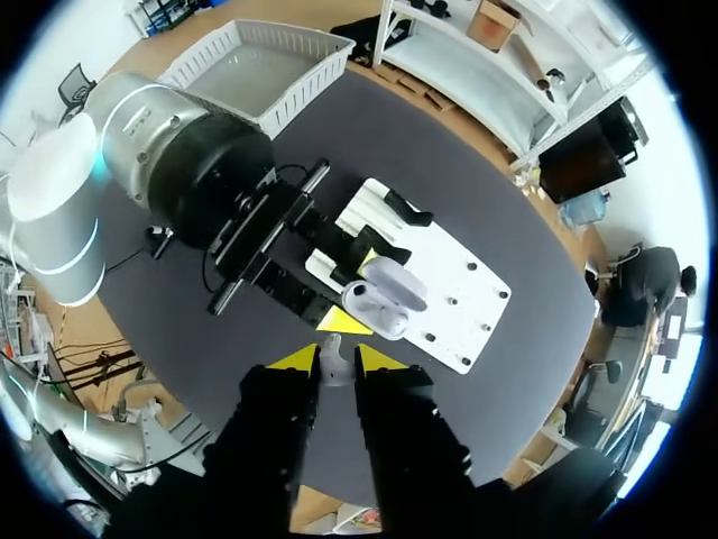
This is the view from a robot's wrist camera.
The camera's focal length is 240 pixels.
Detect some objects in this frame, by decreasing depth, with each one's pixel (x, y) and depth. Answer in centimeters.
cardboard box: [386, 72]; 116.1 cm
cardboard box: [407, 81]; 115.2 cm
cardboard box: [440, 101]; 114.6 cm

